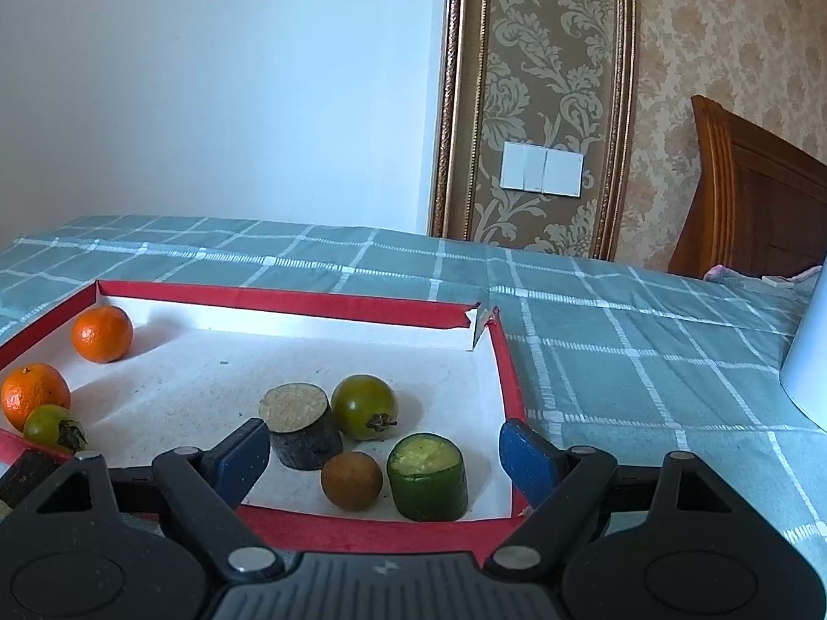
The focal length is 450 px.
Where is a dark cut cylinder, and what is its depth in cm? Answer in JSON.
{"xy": [304, 434], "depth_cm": 19.4}
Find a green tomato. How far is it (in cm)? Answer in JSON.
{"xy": [364, 402], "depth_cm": 21.7}
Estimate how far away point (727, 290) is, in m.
0.535
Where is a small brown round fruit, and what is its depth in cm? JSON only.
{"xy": [351, 478], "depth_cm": 17.9}
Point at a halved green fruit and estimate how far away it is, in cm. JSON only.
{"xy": [424, 465], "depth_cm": 17.6}
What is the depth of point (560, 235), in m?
0.851
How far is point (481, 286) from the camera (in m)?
0.450
